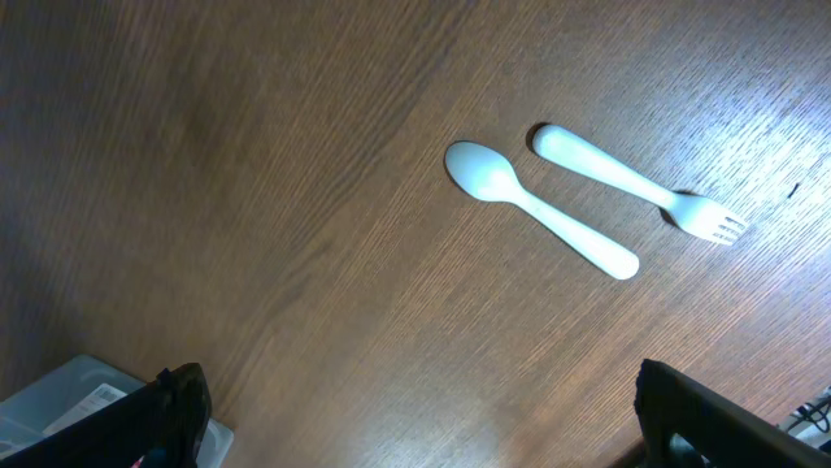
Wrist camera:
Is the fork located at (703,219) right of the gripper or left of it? Should be right.
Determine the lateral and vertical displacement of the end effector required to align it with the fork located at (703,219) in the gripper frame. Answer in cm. Go 19.2 cm to the right and 3.6 cm down.
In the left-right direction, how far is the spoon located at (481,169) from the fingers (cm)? Best guess: 4.5 cm to the right.
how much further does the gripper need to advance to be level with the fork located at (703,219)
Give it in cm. 18.6 cm ahead.
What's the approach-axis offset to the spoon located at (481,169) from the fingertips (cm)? About 20.3 cm.
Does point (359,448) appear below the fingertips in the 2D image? Yes.
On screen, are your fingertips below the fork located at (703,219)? Yes.
